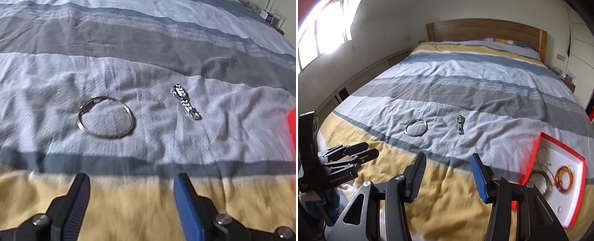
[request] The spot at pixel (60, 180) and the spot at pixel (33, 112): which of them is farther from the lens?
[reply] The spot at pixel (33, 112) is further away.
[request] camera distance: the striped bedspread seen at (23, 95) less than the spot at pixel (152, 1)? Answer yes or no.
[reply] yes
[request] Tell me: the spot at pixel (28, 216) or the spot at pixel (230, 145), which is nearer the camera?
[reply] The spot at pixel (28, 216) is closer.
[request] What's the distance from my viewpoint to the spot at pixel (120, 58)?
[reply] Depth: 0.345 metres.
